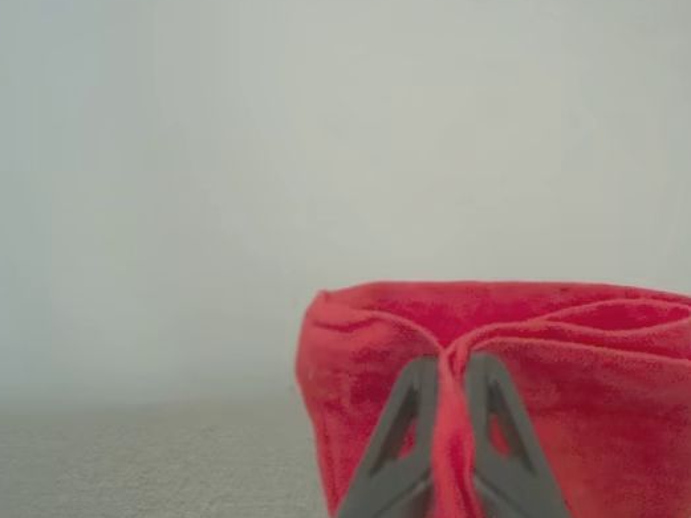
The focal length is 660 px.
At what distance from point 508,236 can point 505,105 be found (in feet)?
0.31

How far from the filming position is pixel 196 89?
473 mm

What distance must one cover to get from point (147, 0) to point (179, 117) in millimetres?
75

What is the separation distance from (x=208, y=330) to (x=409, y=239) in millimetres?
195

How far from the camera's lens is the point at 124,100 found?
490 millimetres

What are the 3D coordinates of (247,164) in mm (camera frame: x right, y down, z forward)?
(-68, -66, 490)

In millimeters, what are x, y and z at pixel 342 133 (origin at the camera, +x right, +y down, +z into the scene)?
(-1, -86, 460)

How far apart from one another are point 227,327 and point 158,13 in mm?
242

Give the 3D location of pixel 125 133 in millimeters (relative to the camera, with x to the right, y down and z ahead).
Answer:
(-153, -88, 502)

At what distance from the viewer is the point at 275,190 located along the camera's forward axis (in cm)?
49.4

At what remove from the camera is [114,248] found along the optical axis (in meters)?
0.55

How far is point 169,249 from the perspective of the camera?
1.770 feet

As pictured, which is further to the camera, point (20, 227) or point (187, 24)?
point (20, 227)

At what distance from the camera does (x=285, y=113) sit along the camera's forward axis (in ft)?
1.52

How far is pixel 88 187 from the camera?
0.53m

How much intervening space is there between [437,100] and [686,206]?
0.19 metres

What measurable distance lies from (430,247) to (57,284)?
1.025ft

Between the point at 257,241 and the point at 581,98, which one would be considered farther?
the point at 257,241

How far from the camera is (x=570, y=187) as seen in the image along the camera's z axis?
435mm

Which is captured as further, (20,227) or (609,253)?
(20,227)

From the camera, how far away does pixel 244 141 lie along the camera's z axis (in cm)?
48.1
